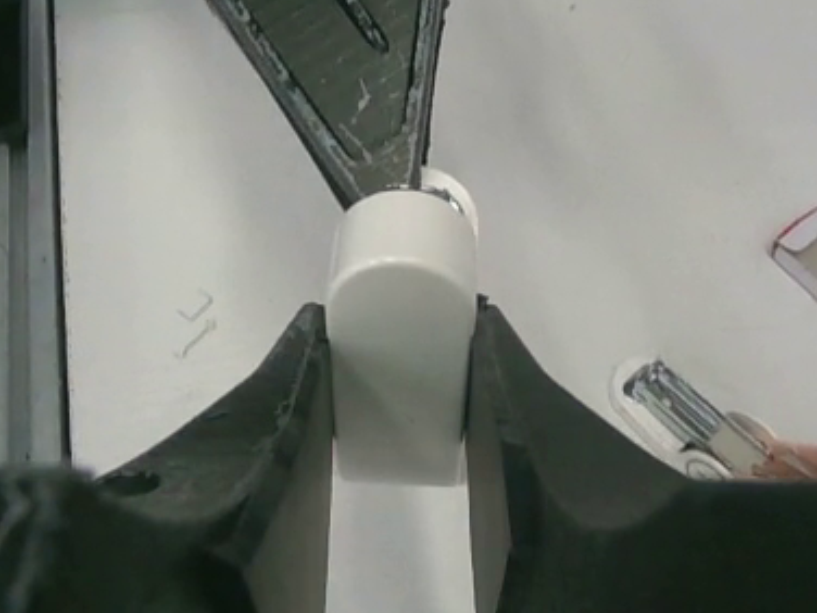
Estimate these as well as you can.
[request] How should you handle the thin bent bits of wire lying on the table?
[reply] Pick them up carefully; the ends may be sharp.
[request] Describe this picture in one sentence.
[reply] Dark gripper fingers grip a smooth white object above a white surface, with a white and metal item and the corner of a box off to the right.
[request] Give your best guess for how wide the thing at (405,272) is. (in m)
[reply] 0.021 meters
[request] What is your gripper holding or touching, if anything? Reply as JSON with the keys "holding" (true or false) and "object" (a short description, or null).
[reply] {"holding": true, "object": "smooth white object with a rounded end"}
